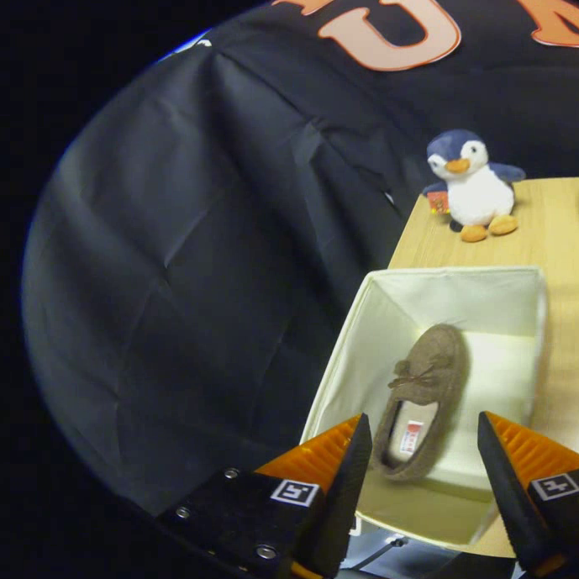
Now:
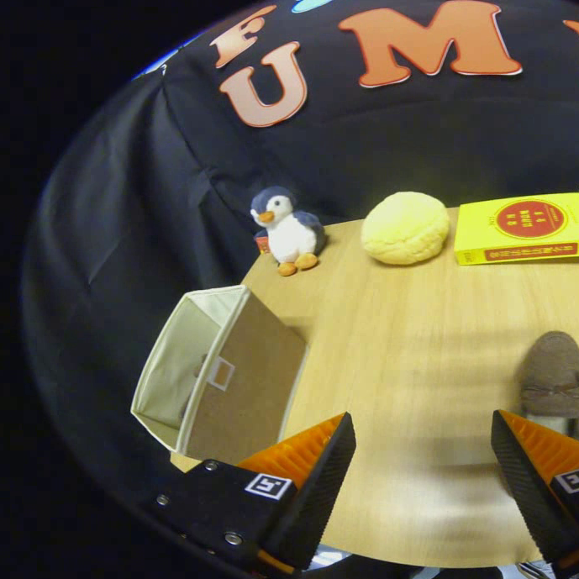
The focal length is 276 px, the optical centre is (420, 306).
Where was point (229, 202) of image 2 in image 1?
[350, 158]
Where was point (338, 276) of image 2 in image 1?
[553, 245]
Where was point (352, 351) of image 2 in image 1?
out of view
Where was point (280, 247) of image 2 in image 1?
[468, 206]
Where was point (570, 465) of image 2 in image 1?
on the gripper
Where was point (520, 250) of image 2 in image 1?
out of view
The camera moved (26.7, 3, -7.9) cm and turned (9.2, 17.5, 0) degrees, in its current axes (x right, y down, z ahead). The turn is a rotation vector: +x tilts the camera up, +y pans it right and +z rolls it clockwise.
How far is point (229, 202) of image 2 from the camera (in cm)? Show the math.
Same point in image 1: (350, 158)
Lens distortion: too large to triangulate
Depth ≈ 76.0 cm
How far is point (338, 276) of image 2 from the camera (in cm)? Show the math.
Same point in image 1: (553, 245)
Lens distortion: too large to triangulate
Depth ≈ 55.9 cm
